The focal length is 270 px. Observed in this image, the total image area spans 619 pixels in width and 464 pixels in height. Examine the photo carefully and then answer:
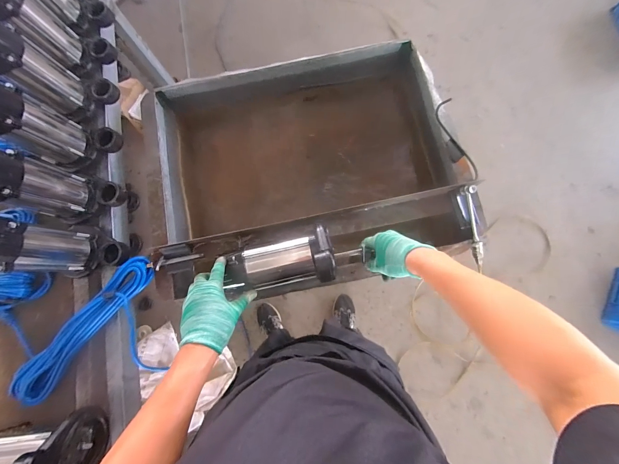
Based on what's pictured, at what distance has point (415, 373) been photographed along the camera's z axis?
1.27 meters

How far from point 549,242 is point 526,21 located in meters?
1.33

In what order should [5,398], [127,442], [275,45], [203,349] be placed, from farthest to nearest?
[275,45]
[5,398]
[203,349]
[127,442]

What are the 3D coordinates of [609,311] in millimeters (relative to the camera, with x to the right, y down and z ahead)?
(1400, 371, 1256)

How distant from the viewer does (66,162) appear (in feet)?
2.15

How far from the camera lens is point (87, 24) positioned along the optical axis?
0.71 m

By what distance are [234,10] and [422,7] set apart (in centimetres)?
123.1

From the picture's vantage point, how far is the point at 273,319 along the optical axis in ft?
4.24

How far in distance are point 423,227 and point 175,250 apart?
2.110ft

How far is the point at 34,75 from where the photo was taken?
0.56 meters

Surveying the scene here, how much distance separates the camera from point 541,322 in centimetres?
30.6

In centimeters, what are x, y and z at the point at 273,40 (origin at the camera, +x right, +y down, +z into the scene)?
(-21.0, -111.4, 157.0)

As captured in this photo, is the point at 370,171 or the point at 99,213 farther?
the point at 370,171

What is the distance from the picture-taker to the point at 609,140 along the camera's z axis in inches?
51.27

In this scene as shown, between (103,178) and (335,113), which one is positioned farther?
(335,113)

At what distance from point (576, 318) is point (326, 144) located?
141.6 centimetres

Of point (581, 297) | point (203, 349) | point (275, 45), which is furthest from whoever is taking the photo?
point (275, 45)

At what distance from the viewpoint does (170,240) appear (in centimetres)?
64.0

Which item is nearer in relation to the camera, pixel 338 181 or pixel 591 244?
pixel 338 181

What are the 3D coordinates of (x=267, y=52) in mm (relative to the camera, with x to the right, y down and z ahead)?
(-248, -1049, 1571)

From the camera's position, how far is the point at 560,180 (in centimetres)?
132.1

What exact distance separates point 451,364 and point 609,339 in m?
0.73

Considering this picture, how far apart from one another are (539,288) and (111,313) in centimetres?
171.5
